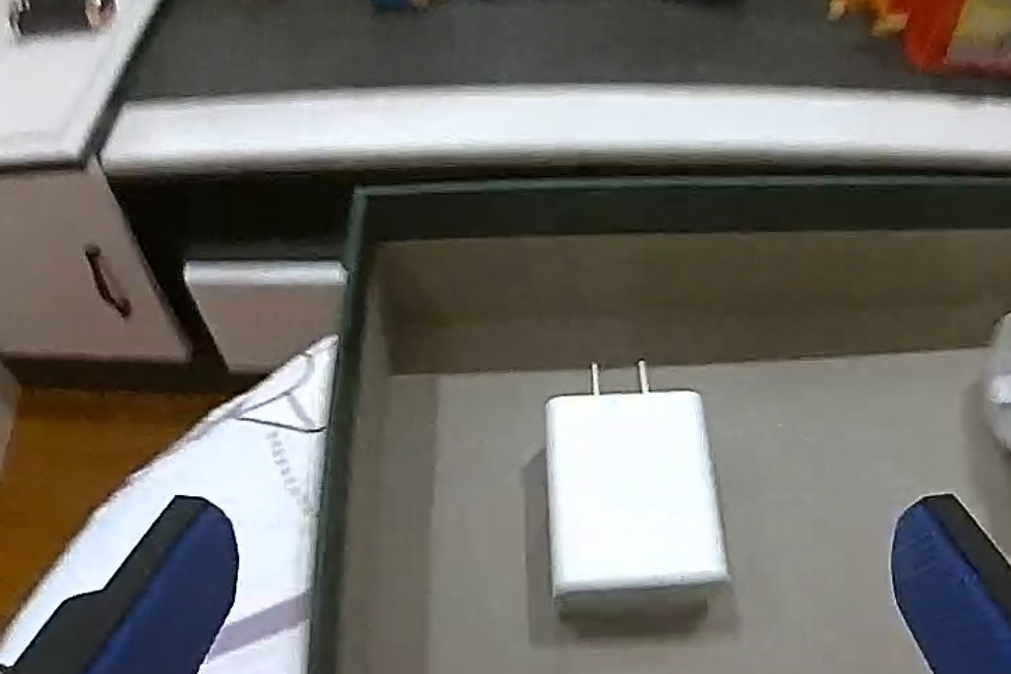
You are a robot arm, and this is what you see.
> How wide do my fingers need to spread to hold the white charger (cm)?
approximately 3.9 centimeters
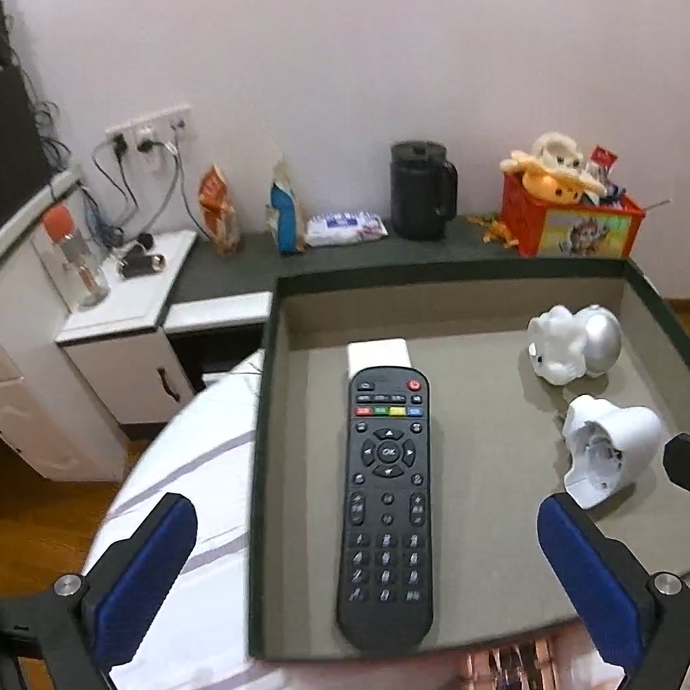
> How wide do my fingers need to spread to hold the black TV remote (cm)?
approximately 4.3 centimeters
